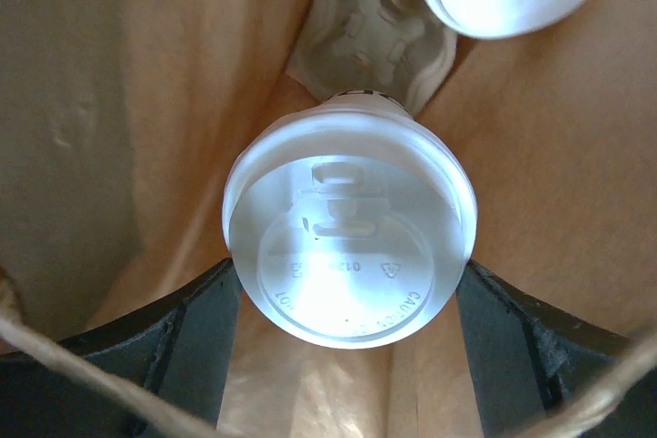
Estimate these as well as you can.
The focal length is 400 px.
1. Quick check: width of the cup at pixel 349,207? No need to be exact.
3 inches
